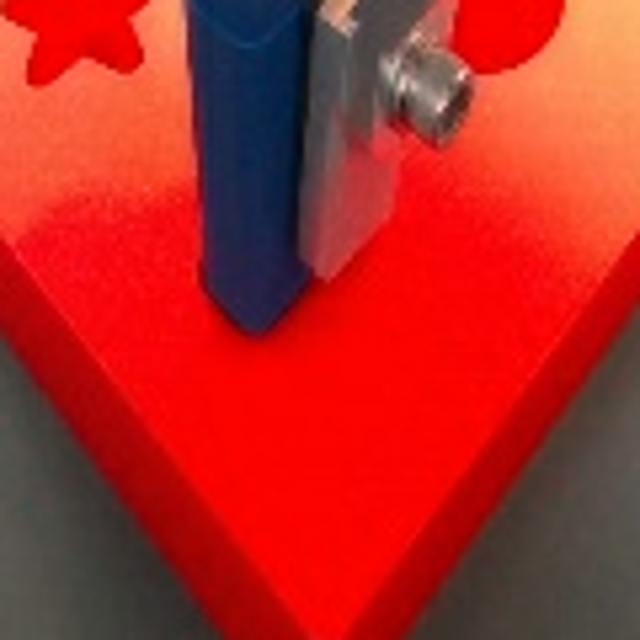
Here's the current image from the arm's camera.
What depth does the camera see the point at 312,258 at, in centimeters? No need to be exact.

14

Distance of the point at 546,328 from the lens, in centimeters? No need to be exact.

16

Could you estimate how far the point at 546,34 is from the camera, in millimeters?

191

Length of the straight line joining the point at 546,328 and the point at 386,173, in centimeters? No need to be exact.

4

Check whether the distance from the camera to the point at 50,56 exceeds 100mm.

Yes

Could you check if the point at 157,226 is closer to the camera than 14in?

Yes

